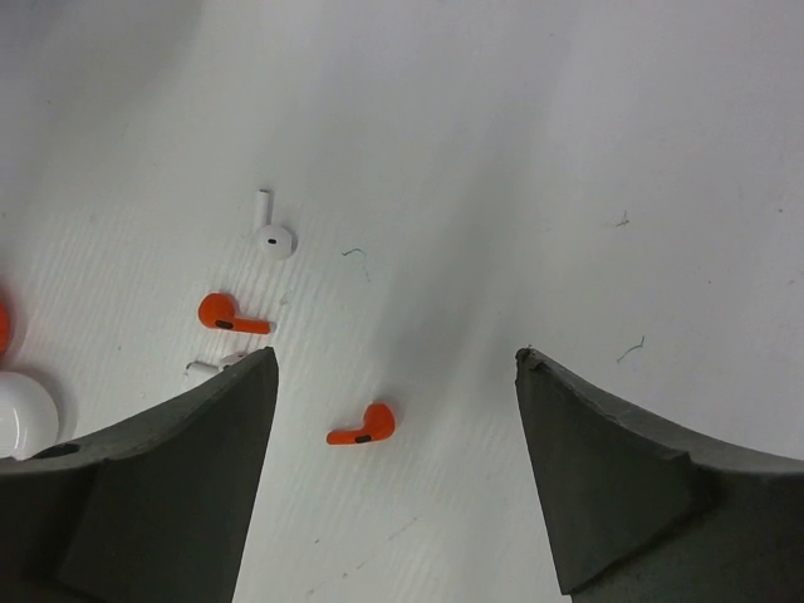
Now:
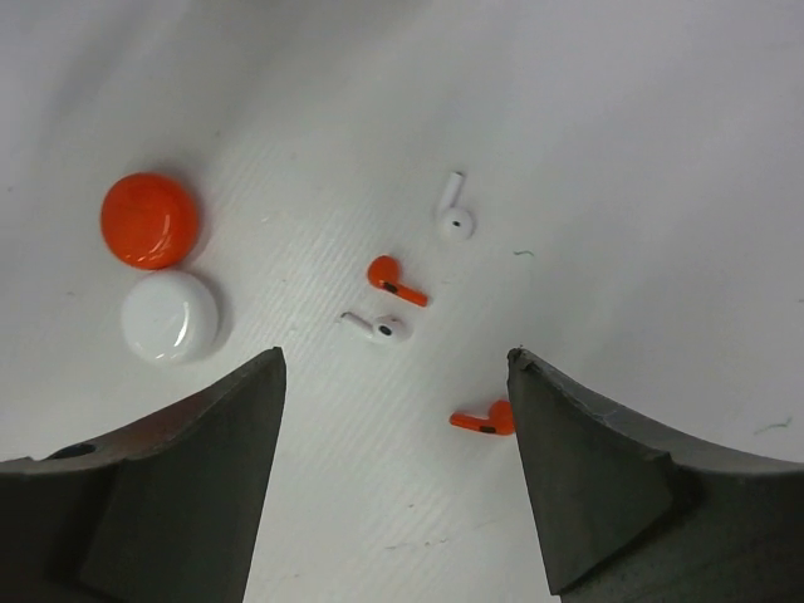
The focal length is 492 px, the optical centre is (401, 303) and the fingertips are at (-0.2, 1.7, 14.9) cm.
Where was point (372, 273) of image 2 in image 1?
[204, 315]
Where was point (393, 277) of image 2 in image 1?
[228, 312]
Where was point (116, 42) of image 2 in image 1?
out of view
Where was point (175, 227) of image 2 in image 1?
out of view
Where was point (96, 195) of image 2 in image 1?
out of view
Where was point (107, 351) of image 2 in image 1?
out of view
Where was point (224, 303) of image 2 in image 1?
[61, 390]
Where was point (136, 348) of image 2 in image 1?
out of view
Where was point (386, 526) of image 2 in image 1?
[300, 569]
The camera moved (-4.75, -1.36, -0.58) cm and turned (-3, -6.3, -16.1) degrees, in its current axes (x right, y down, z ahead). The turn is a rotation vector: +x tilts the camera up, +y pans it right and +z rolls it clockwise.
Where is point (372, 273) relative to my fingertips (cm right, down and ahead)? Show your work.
Match in image 1: (204, 315)
Lens distortion: small
Corrected for the turn = (204, 315) rotated by (3, 6.3, 16.1) degrees = (271, 244)
Parallax in x = 271 - 372 = -101 px
Pixels from centre = 271 - 401 = -130 px
Depth = (focal length * move right - pixels from centre * move ahead) / parallax = (492 * (-4.75) - (-130) * (-0.58)) / (-101) = (-2337 - 75.4) / (-101) = -2412.4 / (-101) = 23.9 cm
Right of the camera = (x - centre x) * depth / focal length = (372 - 401) * 23.9 / 492 = -1.4 cm
Down from the camera = (y - centre y) * depth / focal length = (273 - 303) * 23.9 / 492 = -1.5 cm
From the fingertips = (right, down, depth) - fingertips = (-1.4, -1.5, 23.9) - (-0.2, 1.7, 14.9) = (-1.2, -3.2, 9.0) cm
Between the fingers? no
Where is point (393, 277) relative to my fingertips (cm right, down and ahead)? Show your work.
Match in image 1: (228, 312)
Lens distortion: small
Corrected for the turn = (228, 312) rotated by (3, 6.3, 16.1) degrees = (293, 247)
Parallax in x = 293 - 393 = -100 px
Pixels from centre = 293 - 401 = -108 px
Depth = (focal length * move right - pixels from centre * move ahead) / parallax = (492 * (-4.75) - (-108) * (-0.58)) / (-100) = (-2337 - 62.64) / (-100) = -2399.64 / (-100) = 24.0 cm
Right of the camera = (x - centre x) * depth / focal length = (393 - 401) * 24.0 / 492 = -0.4 cm
Down from the camera = (y - centre y) * depth / focal length = (277 - 303) * 24.0 / 492 = -1.3 cm
From the fingertips = (right, down, depth) - fingertips = (-0.4, -1.3, 24.0) - (-0.2, 1.7, 14.9) = (-0.2, -3.0, 9.1) cm
Between the fingers? no
